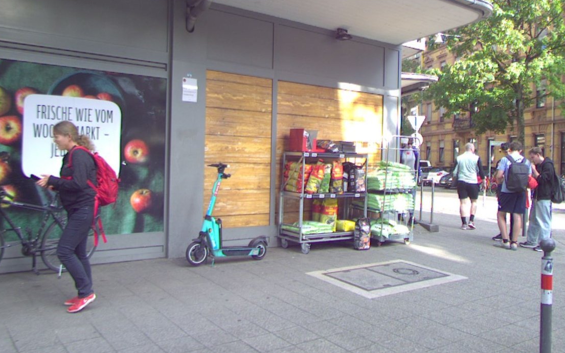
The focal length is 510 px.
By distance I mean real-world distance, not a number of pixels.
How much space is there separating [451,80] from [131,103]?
88.9ft

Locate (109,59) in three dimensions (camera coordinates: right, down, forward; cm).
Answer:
(-211, -137, 611)

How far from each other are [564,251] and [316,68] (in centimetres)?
506

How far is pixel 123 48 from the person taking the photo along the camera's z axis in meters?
6.15

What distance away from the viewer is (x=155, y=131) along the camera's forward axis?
6461 millimetres

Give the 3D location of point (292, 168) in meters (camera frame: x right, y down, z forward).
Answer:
(0.14, -0.12, 7.53)

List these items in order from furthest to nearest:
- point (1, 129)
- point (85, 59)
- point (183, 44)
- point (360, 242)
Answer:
point (360, 242)
point (183, 44)
point (85, 59)
point (1, 129)

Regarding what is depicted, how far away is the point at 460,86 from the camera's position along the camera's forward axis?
3090 cm

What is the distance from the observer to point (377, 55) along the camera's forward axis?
29.2 ft

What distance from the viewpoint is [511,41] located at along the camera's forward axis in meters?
26.5

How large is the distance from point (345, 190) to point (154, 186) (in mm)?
2962

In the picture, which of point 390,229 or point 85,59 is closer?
point 85,59

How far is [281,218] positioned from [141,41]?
10.4ft

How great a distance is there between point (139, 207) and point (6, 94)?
77.5 inches

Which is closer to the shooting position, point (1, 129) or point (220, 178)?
point (1, 129)

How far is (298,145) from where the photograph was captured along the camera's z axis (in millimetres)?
7525

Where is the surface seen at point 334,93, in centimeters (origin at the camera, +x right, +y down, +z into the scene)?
(86, -133, 838)

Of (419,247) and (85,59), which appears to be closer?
(85,59)

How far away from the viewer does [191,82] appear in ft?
22.0

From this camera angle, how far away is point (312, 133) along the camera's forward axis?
24.9 ft

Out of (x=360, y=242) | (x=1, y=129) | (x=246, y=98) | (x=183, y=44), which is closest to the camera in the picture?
(x=1, y=129)

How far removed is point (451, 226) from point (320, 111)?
4.57 meters

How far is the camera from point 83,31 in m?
5.91
